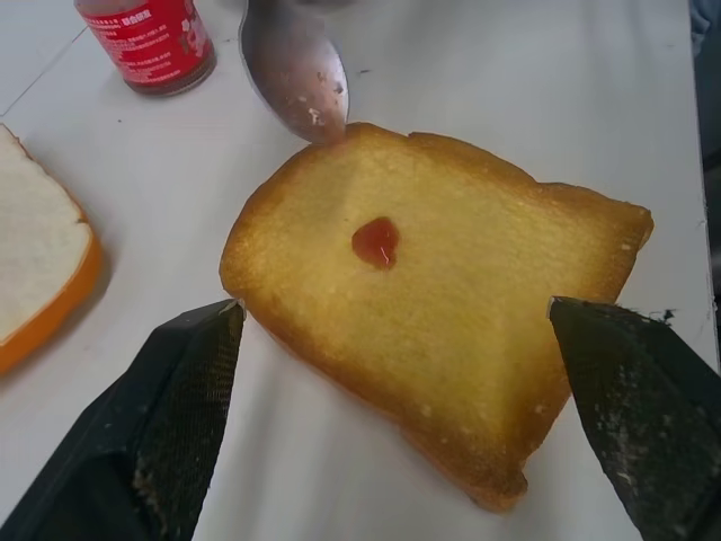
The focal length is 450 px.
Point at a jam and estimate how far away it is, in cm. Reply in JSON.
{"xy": [374, 242], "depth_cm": 16.2}
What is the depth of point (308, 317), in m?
0.15
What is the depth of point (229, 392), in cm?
9.1
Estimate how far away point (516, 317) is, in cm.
13.9
